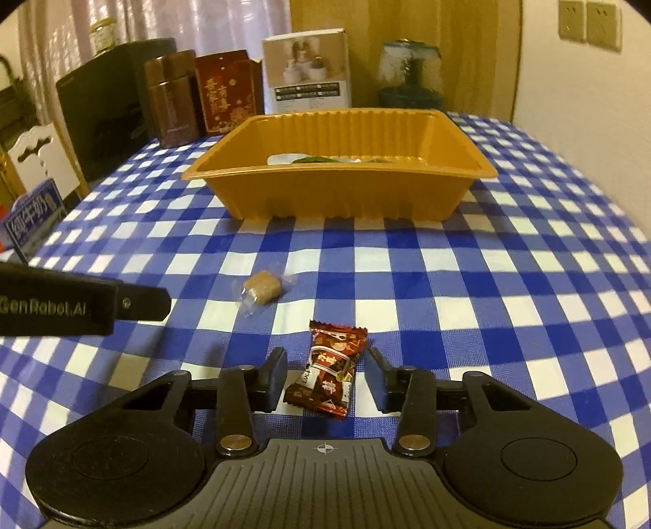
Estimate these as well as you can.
1. What is the true 3D distance from the spot at pixel (392, 126) to the spot at pixel (269, 326)?
12 inches
2. Determine whether the spot at pixel (392, 126) is located at a distance greater than 11 inches from the camera. Return a boolean.
true
3. Looking at this photo, what's the depth of the spot at pixel (269, 326)?
8 inches
4. Estimate the camera's range to the spot at pixel (403, 278).
9 inches
5. Does the spot at pixel (189, 186) appear closer to the camera than the spot at pixel (486, 301) in this picture? Return a boolean.
false
6. depth from camera for the spot at pixel (366, 418)
6 inches
7. Please tell me the depth of the spot at pixel (83, 293) as seen from the camera.
3 inches
